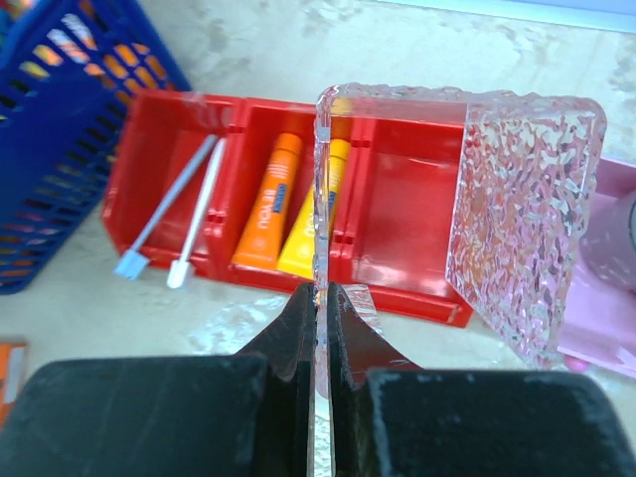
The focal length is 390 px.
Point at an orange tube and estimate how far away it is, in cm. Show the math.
Position in the image: (259, 245)
Edge pixels: (253, 266), (286, 133)
Size in the image = √((286 − 253)² + (266 − 133)²) = 137 px
Real size ≈ 14.7 cm
Depth = focal length × real size / size in the image = 390 × 14.7 / 137 = 41.8 cm
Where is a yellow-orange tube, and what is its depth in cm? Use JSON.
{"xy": [296, 257], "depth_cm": 37.8}
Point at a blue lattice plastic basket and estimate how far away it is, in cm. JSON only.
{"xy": [76, 59], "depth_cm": 33.5}
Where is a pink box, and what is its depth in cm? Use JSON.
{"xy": [597, 333], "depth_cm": 36.6}
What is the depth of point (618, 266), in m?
0.330
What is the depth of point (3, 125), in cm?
31.0
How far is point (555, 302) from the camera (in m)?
0.139
